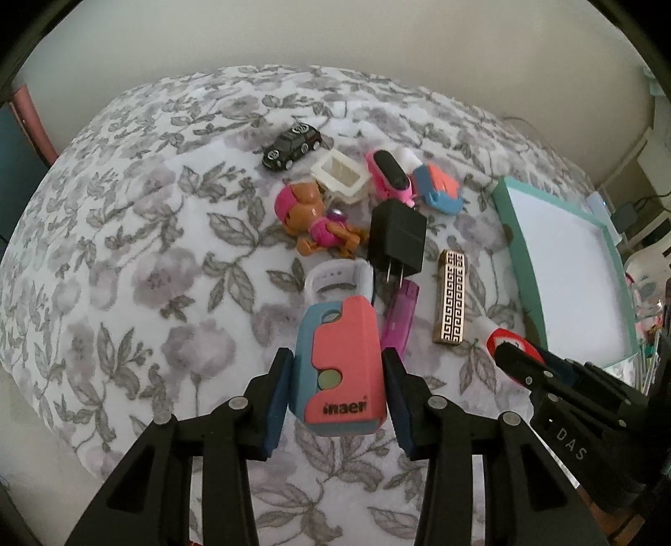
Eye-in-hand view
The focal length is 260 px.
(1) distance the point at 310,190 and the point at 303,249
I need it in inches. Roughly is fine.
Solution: It's about 2 inches.
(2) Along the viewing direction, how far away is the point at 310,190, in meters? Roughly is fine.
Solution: 0.18 meters, roughly.
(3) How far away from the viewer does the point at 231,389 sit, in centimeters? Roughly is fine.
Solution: 17 centimeters or so.
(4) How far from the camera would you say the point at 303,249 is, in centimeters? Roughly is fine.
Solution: 18 centimeters from the camera.
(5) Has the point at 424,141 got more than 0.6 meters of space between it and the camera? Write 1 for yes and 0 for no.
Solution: 0
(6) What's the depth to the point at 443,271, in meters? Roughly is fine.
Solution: 0.20 meters.
